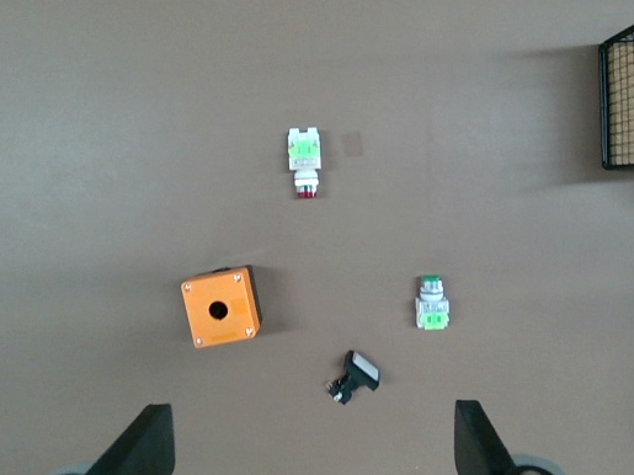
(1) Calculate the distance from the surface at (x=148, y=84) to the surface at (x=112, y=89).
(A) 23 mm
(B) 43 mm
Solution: B
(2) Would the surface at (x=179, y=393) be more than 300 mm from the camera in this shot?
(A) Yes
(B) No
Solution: A
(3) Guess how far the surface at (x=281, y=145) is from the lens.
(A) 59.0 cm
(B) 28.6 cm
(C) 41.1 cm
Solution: A
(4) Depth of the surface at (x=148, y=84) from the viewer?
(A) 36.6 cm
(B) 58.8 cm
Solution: B
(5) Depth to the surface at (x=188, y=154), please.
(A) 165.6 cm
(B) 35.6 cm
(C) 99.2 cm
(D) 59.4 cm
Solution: D
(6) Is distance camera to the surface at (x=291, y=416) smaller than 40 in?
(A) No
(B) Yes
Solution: B
